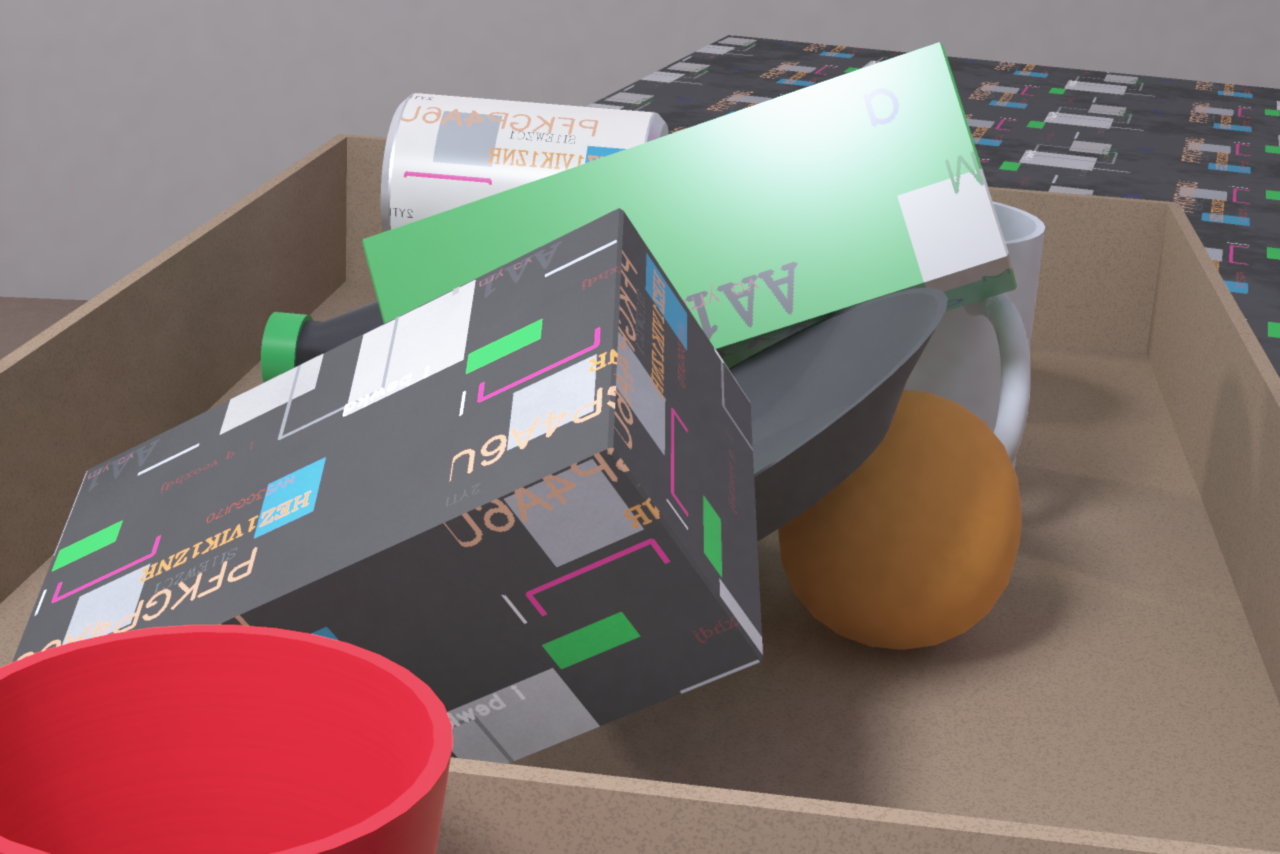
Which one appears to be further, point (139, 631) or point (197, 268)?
point (197, 268)

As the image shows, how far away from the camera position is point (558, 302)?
444 millimetres

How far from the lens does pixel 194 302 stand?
30.26 inches

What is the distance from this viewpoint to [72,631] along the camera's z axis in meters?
0.449

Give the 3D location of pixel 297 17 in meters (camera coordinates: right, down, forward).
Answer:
(-0.506, -0.605, 2.958)

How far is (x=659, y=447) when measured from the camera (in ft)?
1.361

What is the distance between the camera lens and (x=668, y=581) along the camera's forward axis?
1.338 ft

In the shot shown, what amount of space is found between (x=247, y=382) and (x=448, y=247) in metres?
0.214

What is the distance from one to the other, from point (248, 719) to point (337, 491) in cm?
8.2

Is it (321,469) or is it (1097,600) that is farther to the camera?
(1097,600)

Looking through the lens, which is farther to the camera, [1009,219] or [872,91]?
[1009,219]

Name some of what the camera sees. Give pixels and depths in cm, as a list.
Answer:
- box (459, 503): 40.2 cm

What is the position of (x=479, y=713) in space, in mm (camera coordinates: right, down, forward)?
(-35, 62, 431)

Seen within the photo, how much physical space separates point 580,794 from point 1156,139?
122.3 cm

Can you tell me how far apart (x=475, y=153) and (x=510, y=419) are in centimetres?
40.4

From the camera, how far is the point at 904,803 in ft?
1.743

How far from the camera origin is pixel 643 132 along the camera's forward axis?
80.6cm

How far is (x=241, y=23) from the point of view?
2.957 meters
